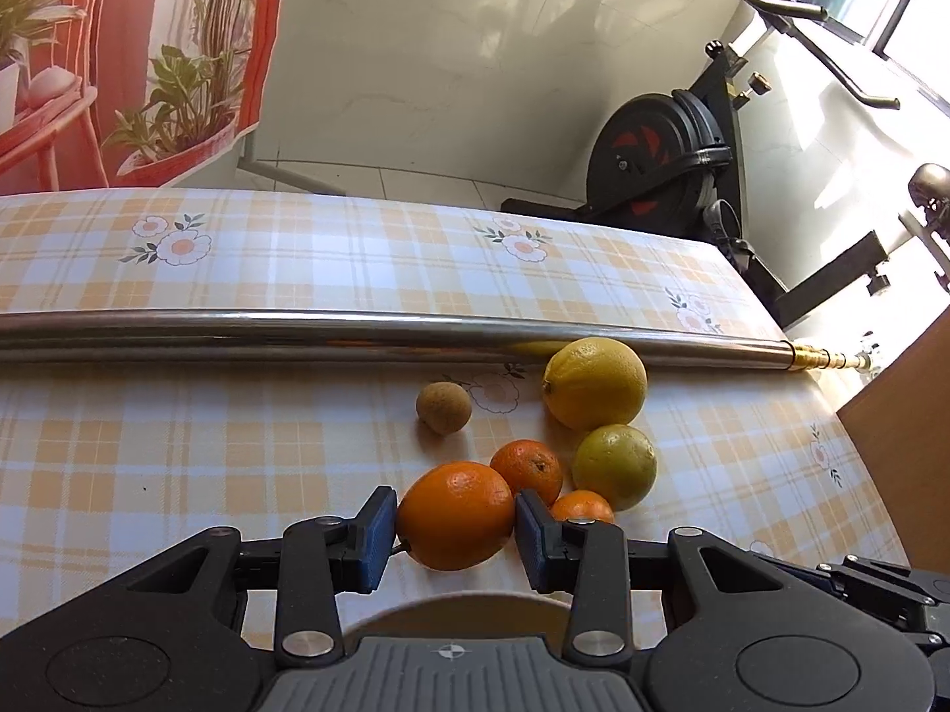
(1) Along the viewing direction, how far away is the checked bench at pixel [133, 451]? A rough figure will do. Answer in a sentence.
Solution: I'd say 20 centimetres.
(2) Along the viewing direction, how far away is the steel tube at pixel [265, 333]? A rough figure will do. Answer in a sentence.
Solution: I'd say 24 centimetres.
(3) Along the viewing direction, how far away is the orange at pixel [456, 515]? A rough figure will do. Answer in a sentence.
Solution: I'd say 13 centimetres.
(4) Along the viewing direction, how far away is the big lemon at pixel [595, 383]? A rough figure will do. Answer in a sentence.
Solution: I'd say 26 centimetres.
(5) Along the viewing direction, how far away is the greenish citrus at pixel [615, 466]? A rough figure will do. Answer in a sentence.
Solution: I'd say 24 centimetres.
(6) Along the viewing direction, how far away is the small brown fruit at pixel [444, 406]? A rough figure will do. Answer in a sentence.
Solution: I'd say 25 centimetres.
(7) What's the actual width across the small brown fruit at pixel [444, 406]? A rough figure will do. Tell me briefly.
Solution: Best guess: 3 centimetres.
